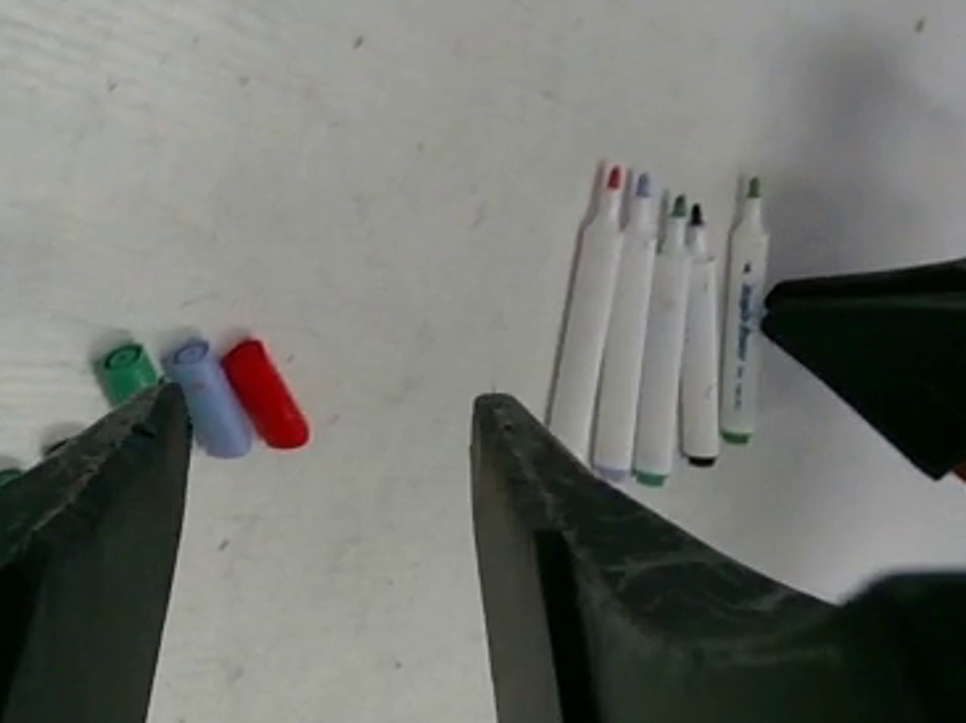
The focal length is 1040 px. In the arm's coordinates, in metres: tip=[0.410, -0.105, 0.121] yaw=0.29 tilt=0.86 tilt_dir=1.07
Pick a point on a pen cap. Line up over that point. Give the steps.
Pen cap: at (215, 412)
Spot straight below the gripper: (38, 257)
Offset right in the picture ≈ 0.037 m
Offset up in the picture ≈ -0.044 m
Picture right, in the arm's axes = (cos(yaw), sin(yaw)) = (cos(0.29), sin(0.29)) = (0.958, 0.286)
Picture up, in the arm's axes = (-sin(yaw), cos(yaw)) = (-0.286, 0.958)
Move = offset right * picture right + offset up * picture up = 0.037 * (0.958, 0.286) + (-0.044) * (-0.286, 0.958) = (0.048, -0.032) m
Target = tip + move = (0.410, -0.105) + (0.048, -0.032) = (0.458, -0.137) m
Distance to move = sqrt(0.048^2 + (-0.032)^2) = 0.058 m
Lined up before the move (within 0.02 m)? 0.058 >= 0.02, so no
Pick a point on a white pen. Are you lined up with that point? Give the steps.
White pen: at (666, 325)
Spot straight below the gripper: (38, 257)
Offset right in the picture ≈ 0.218 m
Offset up in the picture ≈ -0.063 m
Picture right, in the arm's axes = (cos(yaw), sin(yaw)) = (cos(0.29), sin(0.29)) = (0.958, 0.286)
Picture up, in the arm's axes = (-sin(yaw), cos(yaw)) = (-0.286, 0.958)
Move = offset right * picture right + offset up * picture up = 0.218 * (0.958, 0.286) + (-0.063) * (-0.286, 0.958) = (0.227, 0.002) m
Target = tip + move = (0.410, -0.105) + (0.227, 0.002) = (0.637, -0.103) m
Distance to move = sqrt(0.227^2 + 0.002^2) = 0.227 m
Lined up (within 0.02 m)? 0.227 >= 0.02, so no
